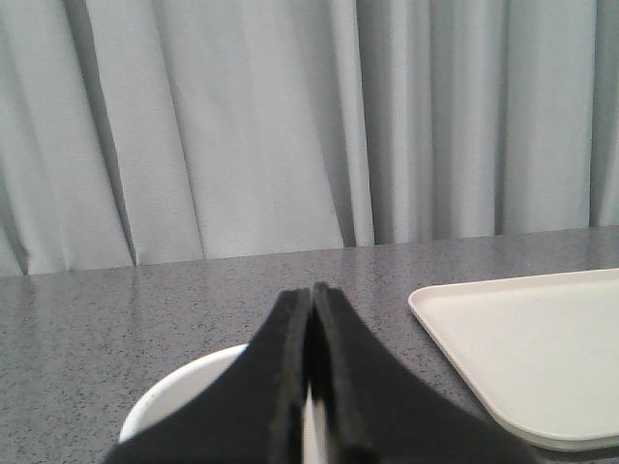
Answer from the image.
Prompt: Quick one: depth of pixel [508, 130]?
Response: 677 mm

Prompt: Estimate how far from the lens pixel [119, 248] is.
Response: 618 mm

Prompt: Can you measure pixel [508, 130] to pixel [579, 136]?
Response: 91 mm

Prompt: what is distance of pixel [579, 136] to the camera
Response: 649 mm

